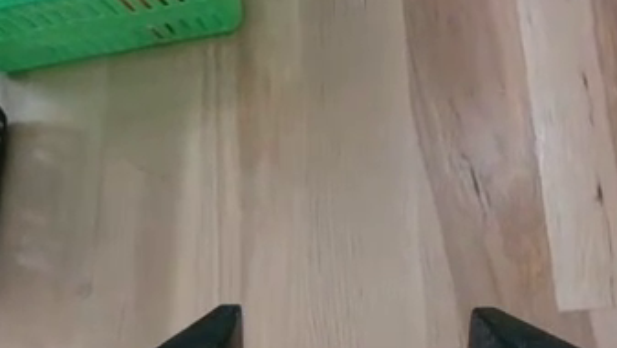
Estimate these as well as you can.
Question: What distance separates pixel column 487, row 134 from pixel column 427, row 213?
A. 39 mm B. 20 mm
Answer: A.

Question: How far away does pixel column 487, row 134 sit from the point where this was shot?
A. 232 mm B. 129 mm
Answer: A.

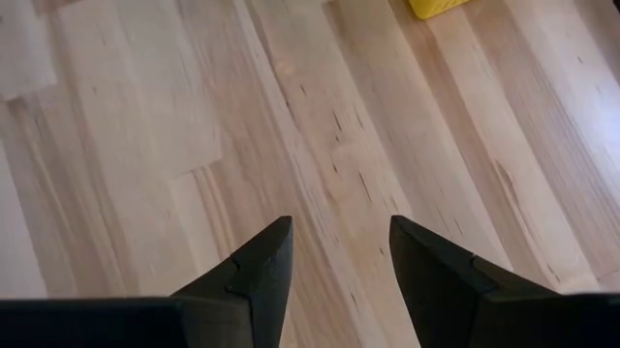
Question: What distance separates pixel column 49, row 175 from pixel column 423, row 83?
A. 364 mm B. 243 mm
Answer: B.

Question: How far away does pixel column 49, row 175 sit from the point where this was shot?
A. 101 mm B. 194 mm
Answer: B.

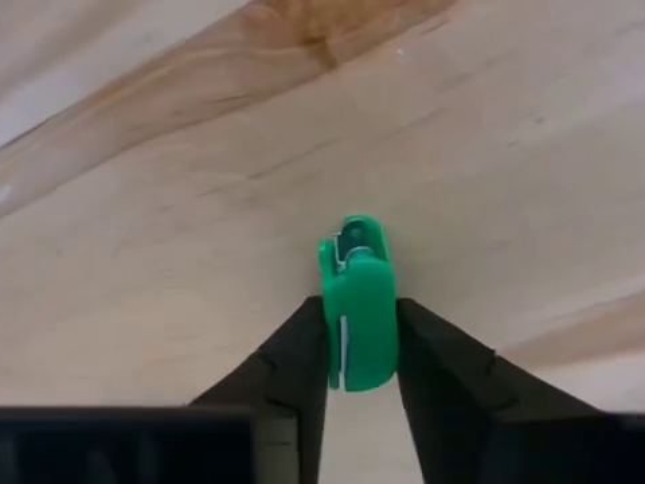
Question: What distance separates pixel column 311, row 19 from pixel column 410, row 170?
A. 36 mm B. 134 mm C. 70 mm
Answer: A.

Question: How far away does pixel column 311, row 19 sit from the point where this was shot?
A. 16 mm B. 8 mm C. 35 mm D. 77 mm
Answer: D.

